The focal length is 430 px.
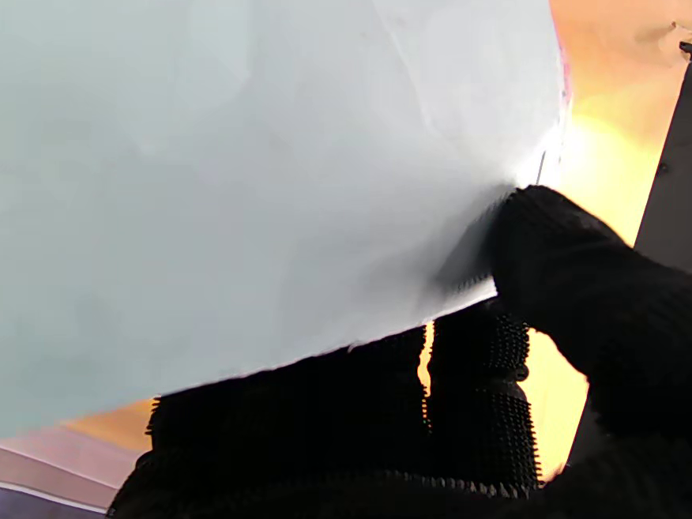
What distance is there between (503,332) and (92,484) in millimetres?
485

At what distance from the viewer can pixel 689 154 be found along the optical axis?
289.5 cm

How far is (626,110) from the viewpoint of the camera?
0.797 m

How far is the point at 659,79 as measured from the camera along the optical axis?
847 mm

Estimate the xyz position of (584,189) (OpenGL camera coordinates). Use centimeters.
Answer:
(41.5, 12.2, -73.0)

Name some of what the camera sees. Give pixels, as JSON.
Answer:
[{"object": "sheet", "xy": [179, 156]}]

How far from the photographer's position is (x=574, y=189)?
0.719 metres

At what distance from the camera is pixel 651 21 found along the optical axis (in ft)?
2.762

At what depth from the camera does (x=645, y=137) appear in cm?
82.2

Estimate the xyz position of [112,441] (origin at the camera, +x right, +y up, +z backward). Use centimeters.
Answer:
(-23.4, -18.4, -44.1)

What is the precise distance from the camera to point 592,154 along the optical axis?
74.3 centimetres

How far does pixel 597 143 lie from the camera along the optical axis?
2.464ft

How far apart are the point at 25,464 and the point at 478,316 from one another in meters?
0.486
